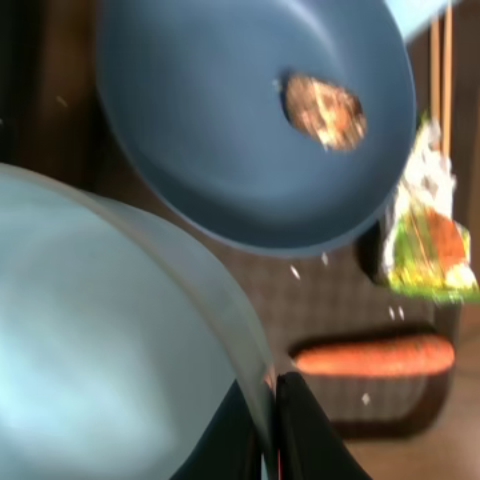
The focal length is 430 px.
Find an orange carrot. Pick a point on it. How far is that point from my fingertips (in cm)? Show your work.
Where the fingertips would meet: at (266, 394), depth: about 9.5 cm
Orange carrot: at (414, 355), depth: about 31.2 cm
Ahead = object depth - fingertip depth = 31.2 - 9.5 = 21.7 cm
Right of the fingertips: about 10.4 cm
Down from the fingertips: about 4.8 cm
Distance = sqrt(ahead^2 + right^2 + down^2) = sqrt(21.7^2 + 10.4^2 + 4.8^2) = 24.5 cm
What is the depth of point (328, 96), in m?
0.283
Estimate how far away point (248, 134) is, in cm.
28.4
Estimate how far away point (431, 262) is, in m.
0.265
